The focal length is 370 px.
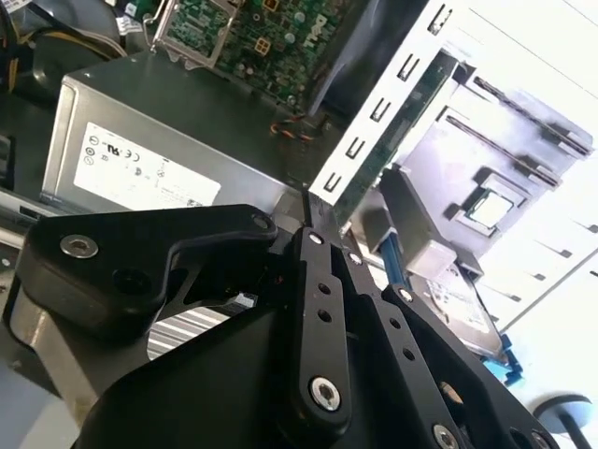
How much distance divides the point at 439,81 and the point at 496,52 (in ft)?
0.339

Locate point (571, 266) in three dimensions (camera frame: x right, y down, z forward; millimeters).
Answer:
(328, 51, 439)

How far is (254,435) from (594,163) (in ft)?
1.473

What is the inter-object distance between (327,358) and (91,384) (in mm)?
41

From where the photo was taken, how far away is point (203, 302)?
10.2 centimetres

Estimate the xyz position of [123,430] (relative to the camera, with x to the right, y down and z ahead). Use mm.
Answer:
(-24, 28, 50)

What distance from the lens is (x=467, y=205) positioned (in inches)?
15.26

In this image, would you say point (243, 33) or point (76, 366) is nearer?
point (76, 366)

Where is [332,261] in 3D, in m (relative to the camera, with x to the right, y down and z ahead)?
(0.011, 0.012, 0.124)

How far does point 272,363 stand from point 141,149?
0.562 feet

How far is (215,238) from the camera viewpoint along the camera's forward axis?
95 mm

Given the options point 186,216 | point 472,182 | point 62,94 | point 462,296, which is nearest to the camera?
point 186,216

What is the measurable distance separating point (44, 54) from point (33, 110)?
5.0 centimetres

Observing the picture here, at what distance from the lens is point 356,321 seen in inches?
3.88

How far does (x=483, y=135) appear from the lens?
0.348 meters

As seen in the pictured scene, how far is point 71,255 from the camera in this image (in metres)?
0.069

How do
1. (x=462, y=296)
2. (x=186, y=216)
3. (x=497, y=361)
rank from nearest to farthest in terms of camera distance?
(x=186, y=216)
(x=497, y=361)
(x=462, y=296)

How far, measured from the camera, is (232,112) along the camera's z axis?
268 mm

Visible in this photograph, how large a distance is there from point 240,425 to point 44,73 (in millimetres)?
386

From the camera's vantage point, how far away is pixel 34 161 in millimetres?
254

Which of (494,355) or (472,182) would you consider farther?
(472,182)

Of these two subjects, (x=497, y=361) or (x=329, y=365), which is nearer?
(x=329, y=365)

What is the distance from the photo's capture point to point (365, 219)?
1.306 ft
